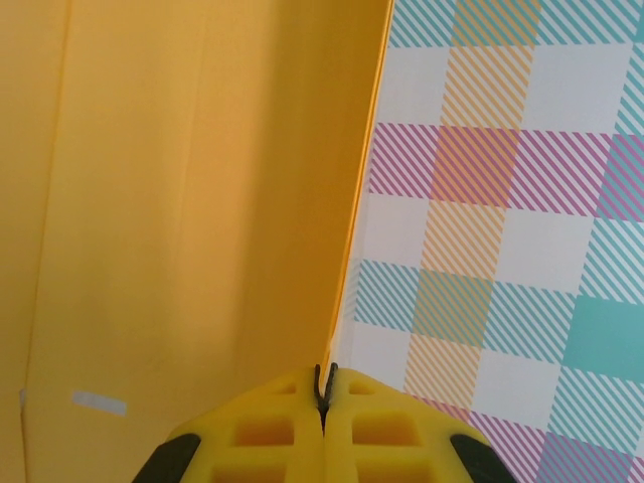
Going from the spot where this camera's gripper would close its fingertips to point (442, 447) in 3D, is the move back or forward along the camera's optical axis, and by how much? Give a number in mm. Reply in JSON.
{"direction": "back", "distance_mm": 34}

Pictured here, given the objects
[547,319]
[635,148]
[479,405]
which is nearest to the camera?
[635,148]

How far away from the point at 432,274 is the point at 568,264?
15.0 centimetres

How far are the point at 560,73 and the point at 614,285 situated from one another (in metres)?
0.24

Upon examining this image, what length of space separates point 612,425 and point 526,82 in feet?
1.32

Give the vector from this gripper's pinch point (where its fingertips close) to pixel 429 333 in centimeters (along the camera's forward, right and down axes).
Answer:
(41.8, 14.3, 8.2)

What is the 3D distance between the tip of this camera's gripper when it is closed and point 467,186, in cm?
42.5

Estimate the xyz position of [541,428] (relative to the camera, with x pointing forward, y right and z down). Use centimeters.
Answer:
(48.2, 27.7, 22.8)

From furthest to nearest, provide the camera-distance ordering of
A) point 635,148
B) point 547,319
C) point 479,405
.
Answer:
point 479,405
point 547,319
point 635,148

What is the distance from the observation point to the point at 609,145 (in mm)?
411

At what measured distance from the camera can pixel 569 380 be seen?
462mm

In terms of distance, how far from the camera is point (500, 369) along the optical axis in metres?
0.49

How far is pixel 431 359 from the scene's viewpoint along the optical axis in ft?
1.69

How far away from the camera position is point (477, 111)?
450 mm

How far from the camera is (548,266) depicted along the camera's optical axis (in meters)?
0.45

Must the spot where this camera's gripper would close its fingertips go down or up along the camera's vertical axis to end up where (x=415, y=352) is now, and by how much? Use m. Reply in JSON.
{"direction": "down", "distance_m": 0.110}

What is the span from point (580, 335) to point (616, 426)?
11.4 cm

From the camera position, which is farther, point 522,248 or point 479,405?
point 479,405

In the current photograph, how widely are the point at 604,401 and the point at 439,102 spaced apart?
15.62 inches

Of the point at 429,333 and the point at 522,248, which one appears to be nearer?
the point at 522,248

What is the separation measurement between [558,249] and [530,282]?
4.8 centimetres

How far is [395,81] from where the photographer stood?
0.47 m

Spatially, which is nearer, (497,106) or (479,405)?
(497,106)

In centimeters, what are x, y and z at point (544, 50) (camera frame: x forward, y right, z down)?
(41.7, 24.3, -20.5)

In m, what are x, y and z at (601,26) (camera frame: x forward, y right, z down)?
(0.397, 0.288, -0.219)

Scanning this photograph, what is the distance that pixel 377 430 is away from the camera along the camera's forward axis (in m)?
0.07

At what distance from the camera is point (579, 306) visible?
1.461ft
